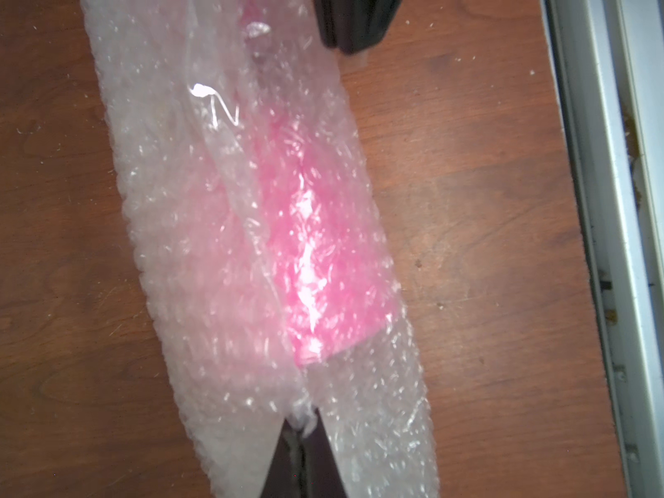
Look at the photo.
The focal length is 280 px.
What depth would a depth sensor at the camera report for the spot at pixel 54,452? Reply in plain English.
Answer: Roughly 0.157 metres from the viewpoint.
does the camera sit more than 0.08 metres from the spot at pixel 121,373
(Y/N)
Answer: Y
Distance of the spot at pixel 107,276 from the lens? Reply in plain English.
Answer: Looks like 0.161 metres.
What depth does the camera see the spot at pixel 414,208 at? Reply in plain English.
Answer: About 0.173 metres.
